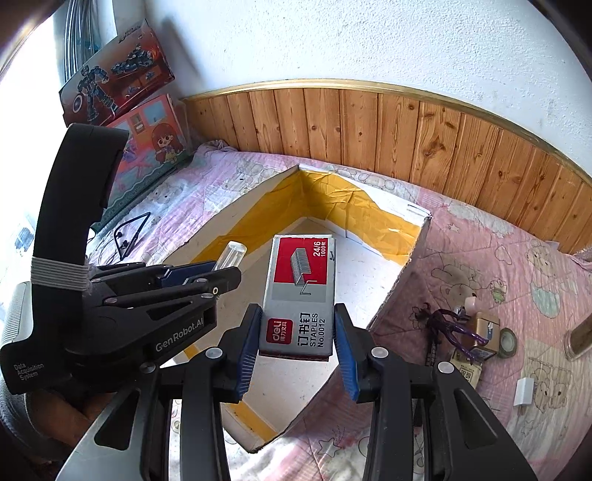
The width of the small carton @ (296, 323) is 37 mm.
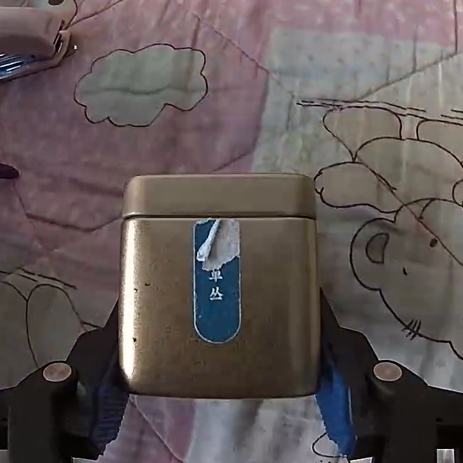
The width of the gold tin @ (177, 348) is 45 mm.
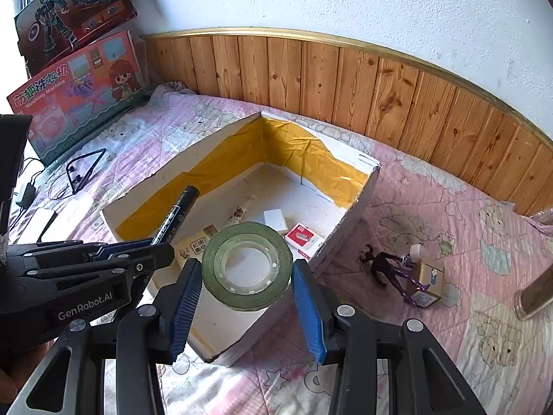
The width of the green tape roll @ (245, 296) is 47 mm.
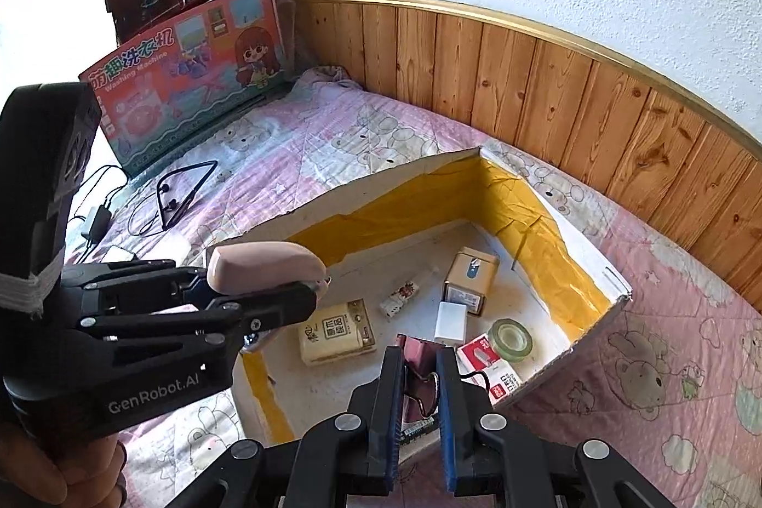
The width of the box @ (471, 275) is 45 mm.
